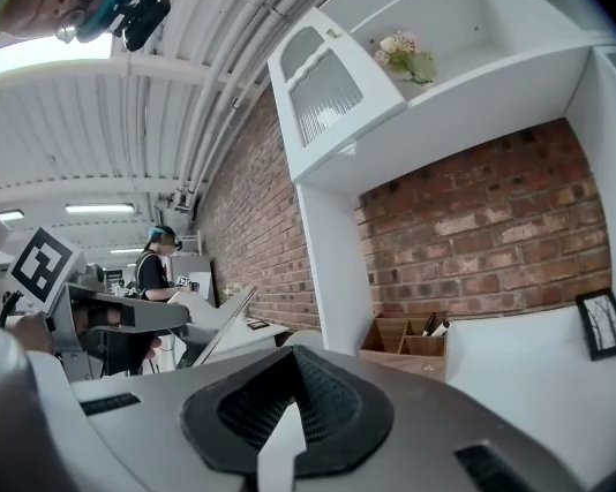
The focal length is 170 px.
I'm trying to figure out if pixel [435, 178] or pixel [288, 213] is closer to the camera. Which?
Closer: pixel [435, 178]
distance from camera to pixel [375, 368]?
The camera is 72 mm from pixel [375, 368].
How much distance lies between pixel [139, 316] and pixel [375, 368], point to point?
Roughly 197 mm in a straight line.
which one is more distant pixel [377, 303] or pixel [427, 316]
My answer is pixel [377, 303].
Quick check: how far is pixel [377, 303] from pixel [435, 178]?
About 459 mm apart.
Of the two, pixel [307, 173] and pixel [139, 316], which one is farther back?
The more distant is pixel [307, 173].
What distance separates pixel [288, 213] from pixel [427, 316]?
Just about 802 mm.
